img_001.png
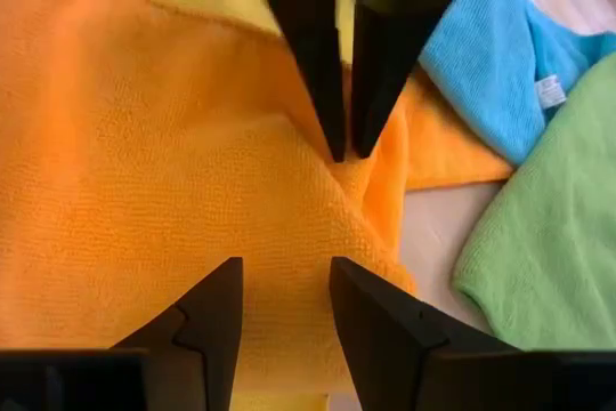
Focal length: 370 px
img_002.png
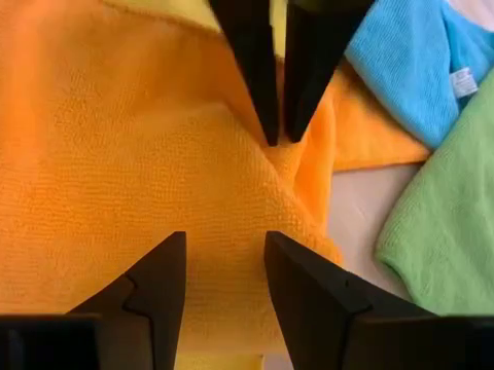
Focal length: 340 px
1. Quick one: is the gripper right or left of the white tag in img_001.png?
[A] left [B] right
[A] left
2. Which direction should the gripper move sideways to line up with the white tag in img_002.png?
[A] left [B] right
[B] right
